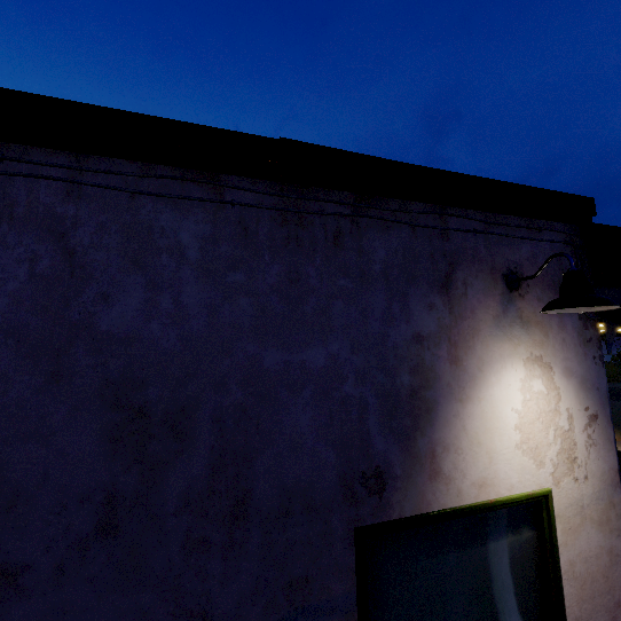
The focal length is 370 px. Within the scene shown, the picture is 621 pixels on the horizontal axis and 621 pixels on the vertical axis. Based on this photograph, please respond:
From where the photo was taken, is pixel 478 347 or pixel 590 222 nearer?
pixel 478 347

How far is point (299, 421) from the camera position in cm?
233

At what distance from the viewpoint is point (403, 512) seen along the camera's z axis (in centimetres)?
253

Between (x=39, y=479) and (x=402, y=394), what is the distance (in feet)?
7.08

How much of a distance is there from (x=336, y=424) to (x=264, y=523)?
0.70 m

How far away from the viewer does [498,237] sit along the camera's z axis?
124 inches

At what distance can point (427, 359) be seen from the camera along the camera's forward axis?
2740 millimetres

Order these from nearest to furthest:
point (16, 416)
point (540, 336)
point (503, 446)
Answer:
point (16, 416), point (503, 446), point (540, 336)

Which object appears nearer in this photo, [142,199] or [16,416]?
[16,416]

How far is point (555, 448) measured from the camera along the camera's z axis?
10.1 ft

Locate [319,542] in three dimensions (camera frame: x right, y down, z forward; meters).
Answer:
(0.05, 1.41, 2.30)

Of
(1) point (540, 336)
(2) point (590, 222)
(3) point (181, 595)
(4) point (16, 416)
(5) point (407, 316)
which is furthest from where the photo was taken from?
(2) point (590, 222)

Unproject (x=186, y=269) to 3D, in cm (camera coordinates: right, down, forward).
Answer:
(-75, -25, 218)

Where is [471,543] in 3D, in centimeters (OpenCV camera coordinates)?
(117, 168, 276)

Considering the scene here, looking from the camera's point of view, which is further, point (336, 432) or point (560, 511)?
point (560, 511)

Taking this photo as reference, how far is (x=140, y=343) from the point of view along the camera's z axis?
6.72 ft

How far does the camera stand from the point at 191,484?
207cm

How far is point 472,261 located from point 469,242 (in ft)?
0.54

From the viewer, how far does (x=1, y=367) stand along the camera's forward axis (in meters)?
1.81

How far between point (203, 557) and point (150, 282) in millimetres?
1549

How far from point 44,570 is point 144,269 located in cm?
155

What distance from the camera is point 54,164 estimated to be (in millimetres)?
1962

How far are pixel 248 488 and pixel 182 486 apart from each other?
0.37 m
